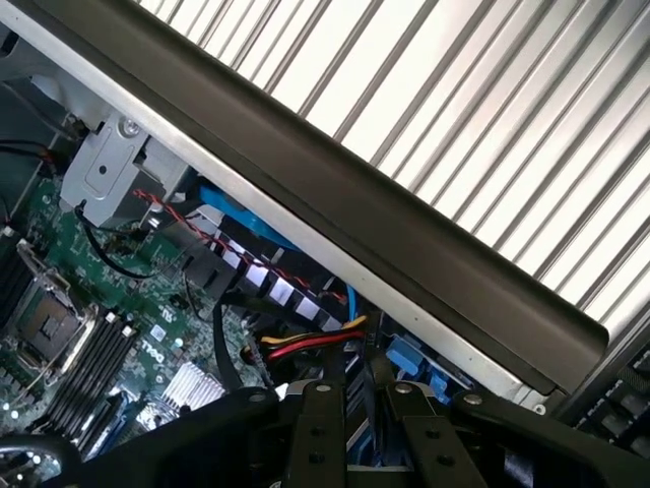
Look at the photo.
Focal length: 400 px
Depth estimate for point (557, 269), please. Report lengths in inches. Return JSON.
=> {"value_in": 12.4}
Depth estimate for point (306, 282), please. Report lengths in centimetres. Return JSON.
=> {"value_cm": 24.2}
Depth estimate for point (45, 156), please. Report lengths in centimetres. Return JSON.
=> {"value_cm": 34.5}
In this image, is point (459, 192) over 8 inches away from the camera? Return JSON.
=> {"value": true}
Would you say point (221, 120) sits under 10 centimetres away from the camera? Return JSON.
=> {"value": false}
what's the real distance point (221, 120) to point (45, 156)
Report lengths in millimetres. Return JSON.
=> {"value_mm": 254}
